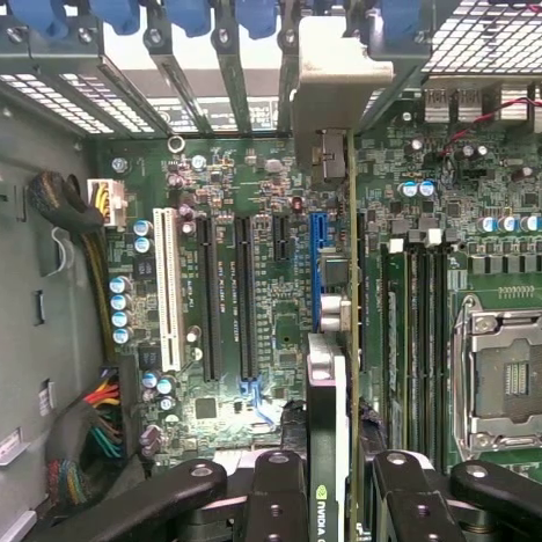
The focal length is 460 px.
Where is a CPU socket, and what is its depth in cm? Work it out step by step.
Pixel: (514, 358)
Endpoints: (513, 309), (516, 448)
Size in the image = sqrt((516 - 513)^2 + (448 - 309)^2) = 139 px
True size: about 8.4 cm
Depth = focal length * true size / size in the image = 460 * 8.4 / 139 = 27.8 cm
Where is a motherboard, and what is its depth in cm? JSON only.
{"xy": [505, 231], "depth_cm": 25.6}
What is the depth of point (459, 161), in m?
0.26
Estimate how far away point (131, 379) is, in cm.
24.0
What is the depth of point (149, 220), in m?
0.25
